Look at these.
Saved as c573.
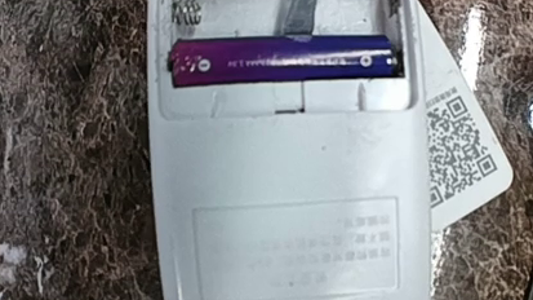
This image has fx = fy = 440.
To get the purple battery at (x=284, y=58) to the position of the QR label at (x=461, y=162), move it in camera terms 5.0 cm to the right, 2.0 cm down and 4.2 cm forward.
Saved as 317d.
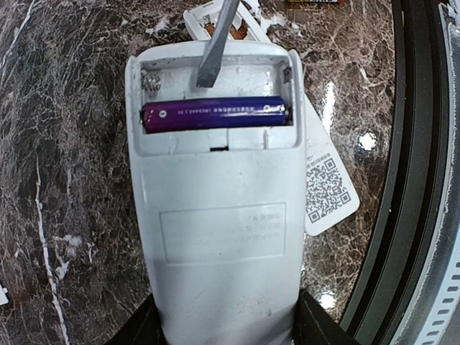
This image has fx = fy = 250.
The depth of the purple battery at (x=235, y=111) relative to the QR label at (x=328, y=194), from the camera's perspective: closer.
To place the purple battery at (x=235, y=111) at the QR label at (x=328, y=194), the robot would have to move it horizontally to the right in the image.
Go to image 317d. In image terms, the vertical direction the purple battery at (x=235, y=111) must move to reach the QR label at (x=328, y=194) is down.
